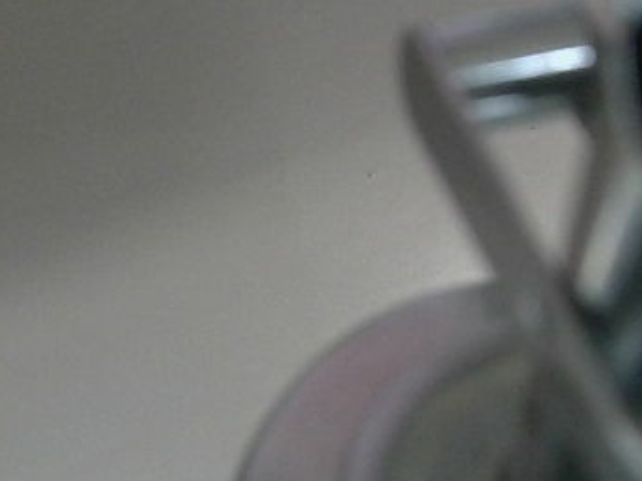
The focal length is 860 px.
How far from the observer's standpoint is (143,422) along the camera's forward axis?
0.618 metres

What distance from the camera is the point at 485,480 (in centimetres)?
19.9

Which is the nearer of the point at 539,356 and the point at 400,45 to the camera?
the point at 539,356

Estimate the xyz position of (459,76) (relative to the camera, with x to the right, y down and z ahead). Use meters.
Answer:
(0.029, -0.035, 0.179)

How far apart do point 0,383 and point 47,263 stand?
0.401ft

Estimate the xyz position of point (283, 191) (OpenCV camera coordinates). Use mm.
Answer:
(-18, -24, 418)

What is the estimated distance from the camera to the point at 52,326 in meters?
0.451

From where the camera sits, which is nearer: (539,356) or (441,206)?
(539,356)

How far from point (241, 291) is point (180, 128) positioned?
0.164m

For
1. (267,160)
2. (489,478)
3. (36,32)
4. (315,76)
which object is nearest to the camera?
(489,478)

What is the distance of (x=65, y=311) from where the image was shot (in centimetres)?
44.2

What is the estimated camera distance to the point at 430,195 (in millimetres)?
477

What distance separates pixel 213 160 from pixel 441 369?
0.614 ft

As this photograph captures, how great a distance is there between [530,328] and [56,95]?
0.715 ft

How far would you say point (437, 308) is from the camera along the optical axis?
24.8 centimetres

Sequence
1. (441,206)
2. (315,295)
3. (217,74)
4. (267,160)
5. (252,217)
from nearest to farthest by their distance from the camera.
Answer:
1. (217,74)
2. (267,160)
3. (252,217)
4. (441,206)
5. (315,295)

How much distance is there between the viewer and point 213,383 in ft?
1.985

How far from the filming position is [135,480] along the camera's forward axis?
729 millimetres

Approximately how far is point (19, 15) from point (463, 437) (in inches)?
7.28

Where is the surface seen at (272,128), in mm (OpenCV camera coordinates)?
(-20, -48, 370)

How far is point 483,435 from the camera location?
0.203 m

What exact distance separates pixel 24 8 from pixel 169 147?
0.095 metres

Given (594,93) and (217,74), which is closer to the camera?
(594,93)
